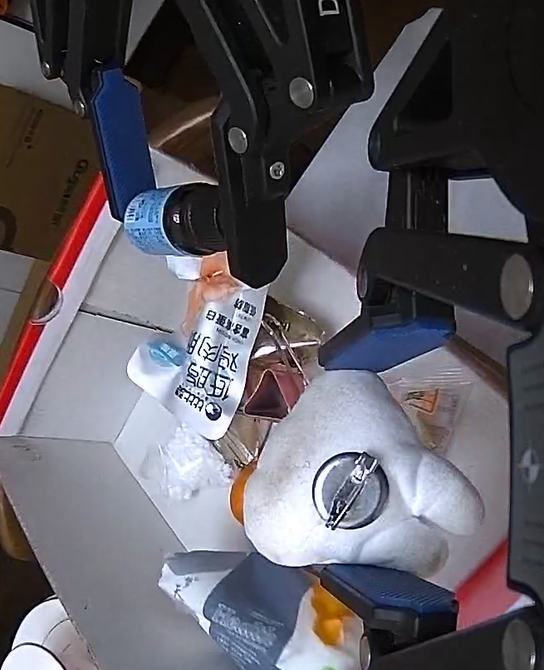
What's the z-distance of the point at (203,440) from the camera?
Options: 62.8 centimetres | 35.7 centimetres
35.7 centimetres
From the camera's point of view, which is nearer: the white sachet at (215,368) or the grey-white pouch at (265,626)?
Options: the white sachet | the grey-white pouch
the grey-white pouch
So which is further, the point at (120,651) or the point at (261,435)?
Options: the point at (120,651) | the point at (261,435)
the point at (261,435)
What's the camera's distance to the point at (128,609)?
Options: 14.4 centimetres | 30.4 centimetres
30.4 centimetres
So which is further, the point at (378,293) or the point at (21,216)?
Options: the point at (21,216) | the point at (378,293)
the point at (21,216)
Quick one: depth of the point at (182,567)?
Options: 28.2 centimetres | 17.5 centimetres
28.2 centimetres
